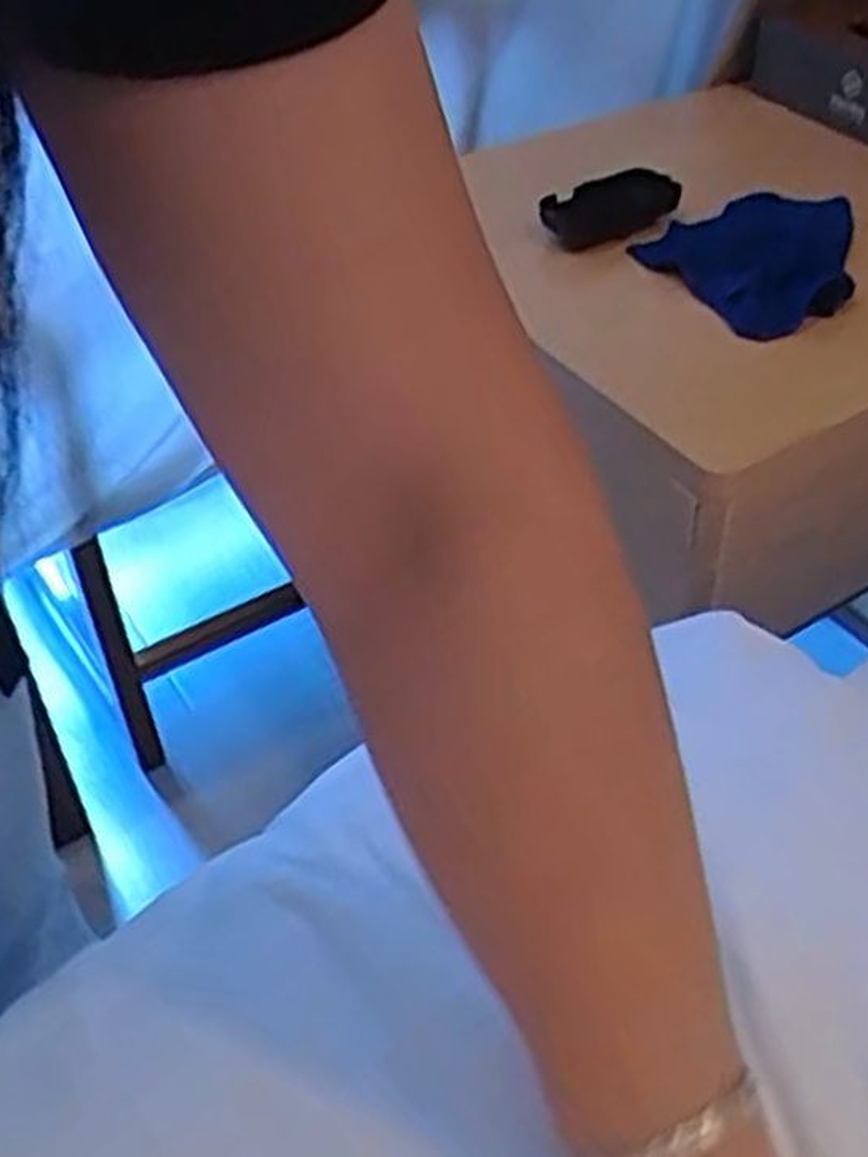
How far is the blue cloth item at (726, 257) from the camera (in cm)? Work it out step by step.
Edges: (645, 267), (847, 199)
True size ≈ 15.5 cm
Size in pixels = √((847 - 645)² + (267 - 199)²) = 213 px
Focal length ≈ 1190 px
Depth = focal length × true size / size in pixels = 1190 × 15.5 / 213 = 86.6 cm
